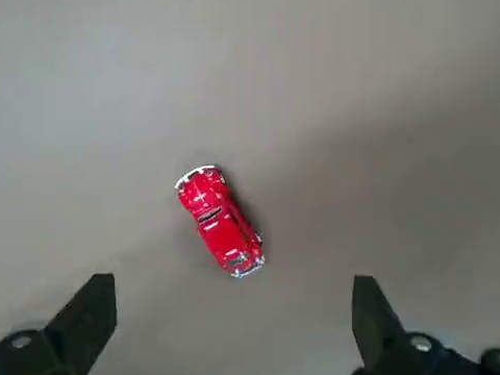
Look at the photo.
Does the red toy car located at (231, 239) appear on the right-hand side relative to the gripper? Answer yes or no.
No
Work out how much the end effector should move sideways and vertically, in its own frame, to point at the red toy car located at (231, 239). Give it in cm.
2.0 cm to the left and 6.1 cm down
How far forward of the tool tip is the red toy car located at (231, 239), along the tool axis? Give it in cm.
22.0 cm
